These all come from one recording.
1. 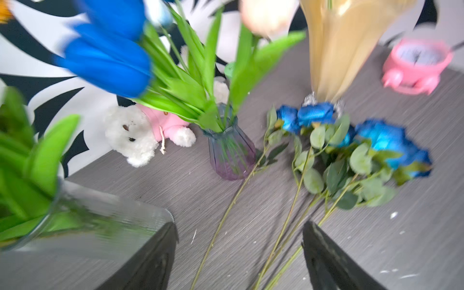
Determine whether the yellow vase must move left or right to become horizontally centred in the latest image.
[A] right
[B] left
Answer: B
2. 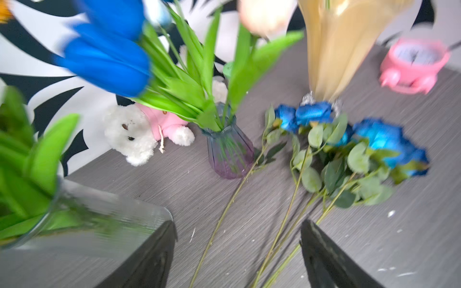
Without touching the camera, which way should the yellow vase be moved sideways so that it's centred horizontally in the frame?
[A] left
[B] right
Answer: A
